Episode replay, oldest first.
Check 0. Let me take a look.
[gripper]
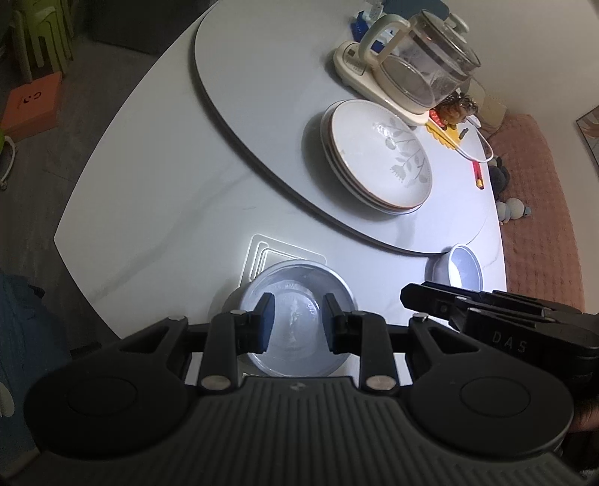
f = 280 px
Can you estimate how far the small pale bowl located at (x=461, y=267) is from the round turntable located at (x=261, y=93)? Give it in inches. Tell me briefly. It comes to 18.5in.
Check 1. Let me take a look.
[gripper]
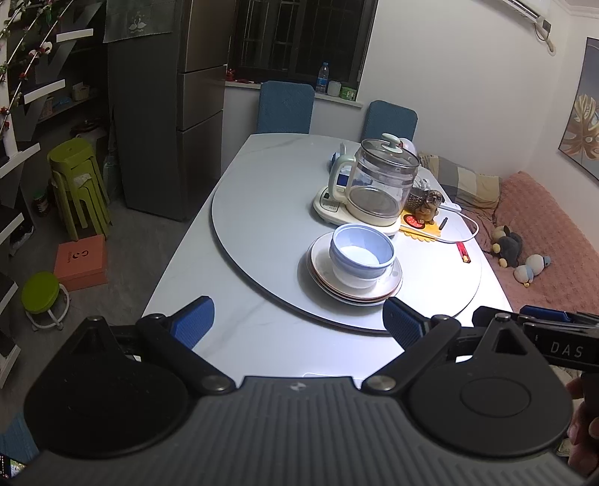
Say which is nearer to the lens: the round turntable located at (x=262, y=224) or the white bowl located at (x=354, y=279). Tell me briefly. That would be the white bowl.
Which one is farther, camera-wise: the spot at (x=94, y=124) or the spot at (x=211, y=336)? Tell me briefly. The spot at (x=94, y=124) is further away.
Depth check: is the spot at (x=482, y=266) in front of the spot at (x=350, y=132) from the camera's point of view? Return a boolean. true
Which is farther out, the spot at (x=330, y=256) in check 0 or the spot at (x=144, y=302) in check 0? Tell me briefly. the spot at (x=330, y=256) in check 0
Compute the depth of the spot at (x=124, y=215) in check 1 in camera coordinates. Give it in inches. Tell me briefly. Roughly 69.9in from the viewpoint.
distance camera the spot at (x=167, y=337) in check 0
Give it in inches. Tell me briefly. 3.1in, roughly.
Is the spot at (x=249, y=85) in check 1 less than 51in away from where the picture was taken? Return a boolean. false
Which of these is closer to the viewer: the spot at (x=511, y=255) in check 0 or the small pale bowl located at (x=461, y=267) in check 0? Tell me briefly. That would be the small pale bowl located at (x=461, y=267) in check 0.
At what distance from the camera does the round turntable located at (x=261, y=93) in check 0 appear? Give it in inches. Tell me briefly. It's roughly 15.5in from the lens.
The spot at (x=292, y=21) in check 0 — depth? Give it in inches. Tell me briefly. Roughly 20.5in.
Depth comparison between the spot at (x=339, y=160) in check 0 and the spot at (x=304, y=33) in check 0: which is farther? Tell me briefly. the spot at (x=304, y=33) in check 0
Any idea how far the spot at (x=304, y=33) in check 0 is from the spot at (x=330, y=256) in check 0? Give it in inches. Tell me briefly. approx 19.8in
